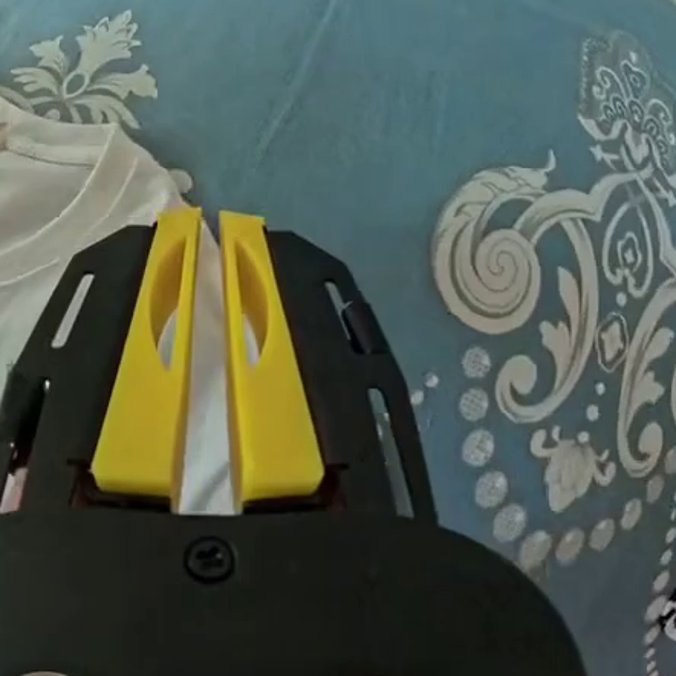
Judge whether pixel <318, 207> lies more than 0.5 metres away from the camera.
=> No
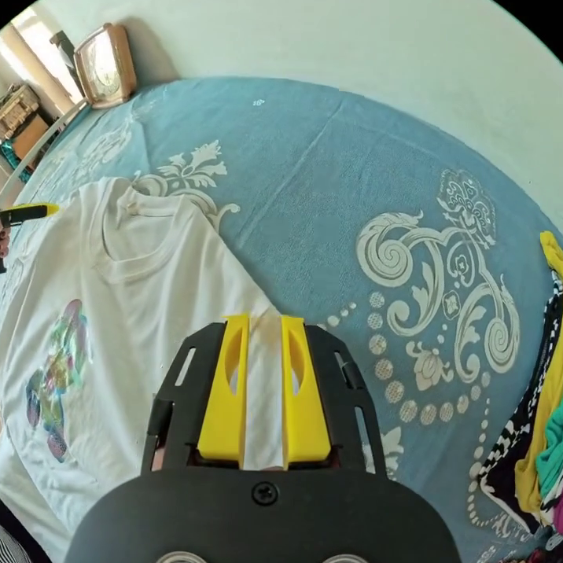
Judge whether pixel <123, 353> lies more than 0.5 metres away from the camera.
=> No
